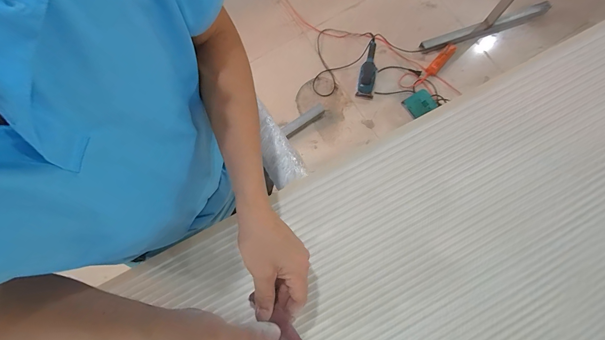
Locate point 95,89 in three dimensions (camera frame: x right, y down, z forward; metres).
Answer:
(-0.155, -0.061, 0.210)

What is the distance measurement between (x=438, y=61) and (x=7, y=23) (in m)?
1.75

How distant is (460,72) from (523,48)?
0.38 m

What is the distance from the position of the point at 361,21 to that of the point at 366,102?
2.608ft

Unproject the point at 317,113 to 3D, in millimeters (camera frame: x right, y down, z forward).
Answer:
(79, -298, 1481)

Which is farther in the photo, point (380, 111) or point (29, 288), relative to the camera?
point (380, 111)

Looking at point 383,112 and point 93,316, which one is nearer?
point 93,316

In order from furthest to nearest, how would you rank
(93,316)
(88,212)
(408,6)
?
(408,6)
(93,316)
(88,212)

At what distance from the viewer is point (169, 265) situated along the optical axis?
0.43 metres

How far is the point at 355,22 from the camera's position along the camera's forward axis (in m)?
1.96

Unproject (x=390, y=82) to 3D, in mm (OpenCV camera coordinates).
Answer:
(486, -479, 1530)

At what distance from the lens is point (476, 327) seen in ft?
1.31

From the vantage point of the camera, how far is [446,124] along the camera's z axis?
0.48m

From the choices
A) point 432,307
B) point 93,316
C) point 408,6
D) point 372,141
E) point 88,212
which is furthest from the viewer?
point 408,6

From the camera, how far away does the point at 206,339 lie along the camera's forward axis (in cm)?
29.5

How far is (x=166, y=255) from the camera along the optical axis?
436 millimetres

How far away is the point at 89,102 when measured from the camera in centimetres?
20.9

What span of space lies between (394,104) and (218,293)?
1377 millimetres

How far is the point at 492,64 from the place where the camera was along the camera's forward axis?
158.6 centimetres

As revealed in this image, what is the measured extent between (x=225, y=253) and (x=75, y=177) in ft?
0.85

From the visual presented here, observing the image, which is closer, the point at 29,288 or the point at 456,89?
the point at 29,288

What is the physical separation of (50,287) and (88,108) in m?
0.26

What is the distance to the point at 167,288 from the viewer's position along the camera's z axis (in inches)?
16.35
